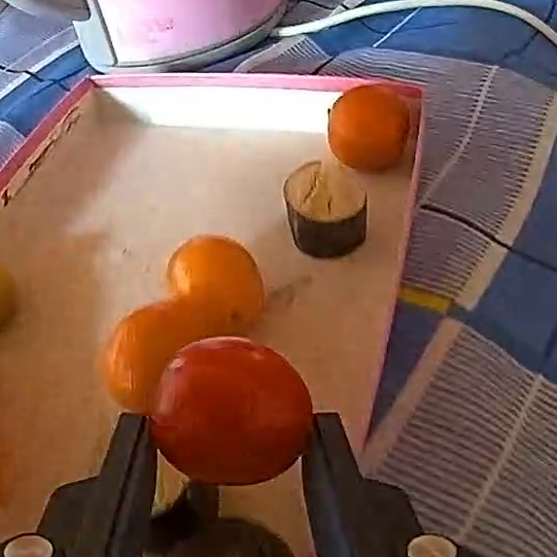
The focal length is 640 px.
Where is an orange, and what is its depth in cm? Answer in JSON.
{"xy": [370, 120], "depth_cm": 26.2}
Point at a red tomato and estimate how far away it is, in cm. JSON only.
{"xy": [232, 414], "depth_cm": 10.7}
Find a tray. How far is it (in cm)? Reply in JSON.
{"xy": [135, 168], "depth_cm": 31.5}
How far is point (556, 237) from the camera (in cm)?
24.4
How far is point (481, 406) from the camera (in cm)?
20.0
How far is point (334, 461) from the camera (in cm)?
10.0
